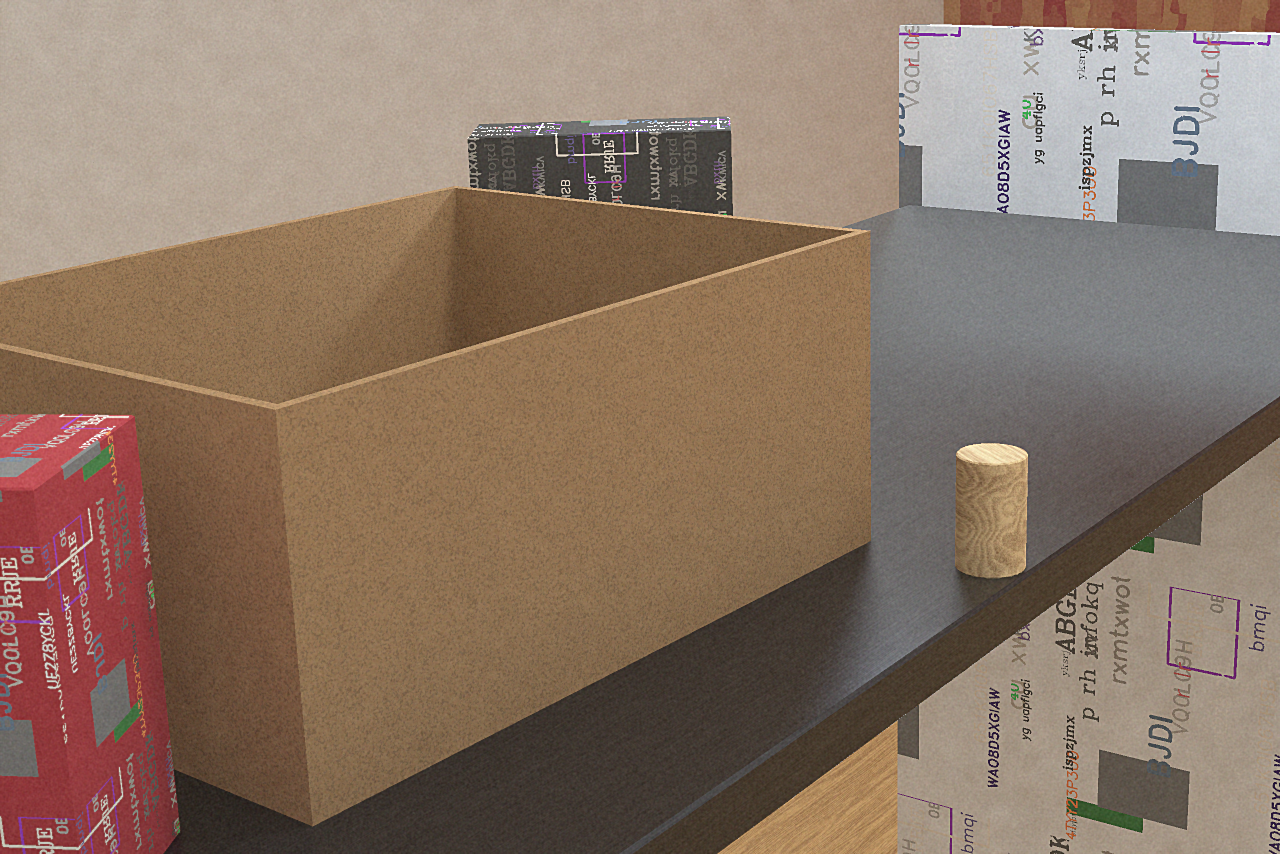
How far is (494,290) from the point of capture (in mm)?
1202

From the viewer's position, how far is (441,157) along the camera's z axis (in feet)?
15.513

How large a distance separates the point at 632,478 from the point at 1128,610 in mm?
1233

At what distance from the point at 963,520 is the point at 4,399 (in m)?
0.470

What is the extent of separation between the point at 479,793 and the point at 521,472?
13.6 centimetres

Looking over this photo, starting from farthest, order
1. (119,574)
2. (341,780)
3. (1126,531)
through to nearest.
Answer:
(1126,531) > (341,780) > (119,574)

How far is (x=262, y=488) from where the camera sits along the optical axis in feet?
2.451

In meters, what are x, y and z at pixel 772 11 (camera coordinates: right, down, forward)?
(0.346, -1.085, 5.176)

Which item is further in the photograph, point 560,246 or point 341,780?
point 560,246

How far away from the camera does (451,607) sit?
82.1 cm

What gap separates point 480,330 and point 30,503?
0.585 metres

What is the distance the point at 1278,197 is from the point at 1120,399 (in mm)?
597

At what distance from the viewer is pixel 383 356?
117.7 cm

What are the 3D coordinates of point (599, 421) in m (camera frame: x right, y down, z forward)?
(-0.018, -0.002, 0.878)

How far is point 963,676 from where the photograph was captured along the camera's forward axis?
2.155 m

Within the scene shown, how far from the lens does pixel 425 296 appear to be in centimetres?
119.7

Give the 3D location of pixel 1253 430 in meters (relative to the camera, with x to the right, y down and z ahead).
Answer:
(0.395, 0.002, 1.277)

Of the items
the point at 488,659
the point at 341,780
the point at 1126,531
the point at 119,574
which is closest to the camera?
the point at 119,574

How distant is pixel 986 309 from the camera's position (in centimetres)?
158.7

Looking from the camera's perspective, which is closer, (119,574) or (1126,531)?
(119,574)

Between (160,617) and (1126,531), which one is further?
(1126,531)

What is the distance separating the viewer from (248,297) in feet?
3.579

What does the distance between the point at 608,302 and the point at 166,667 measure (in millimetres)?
410
